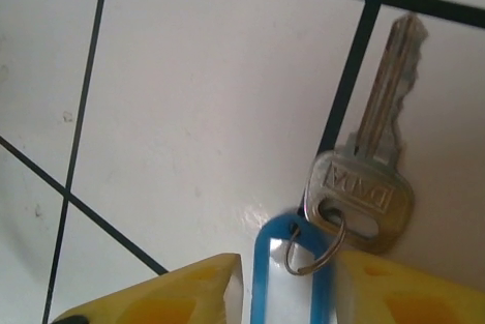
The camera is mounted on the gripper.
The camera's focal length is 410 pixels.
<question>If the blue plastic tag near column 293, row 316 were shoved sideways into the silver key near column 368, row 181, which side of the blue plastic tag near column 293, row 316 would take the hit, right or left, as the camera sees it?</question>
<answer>Right</answer>
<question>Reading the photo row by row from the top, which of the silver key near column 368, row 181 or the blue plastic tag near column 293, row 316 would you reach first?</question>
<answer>The silver key</answer>
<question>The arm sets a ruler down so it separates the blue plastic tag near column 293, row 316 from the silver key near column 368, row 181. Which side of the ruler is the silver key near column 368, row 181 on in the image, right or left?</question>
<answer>Right</answer>
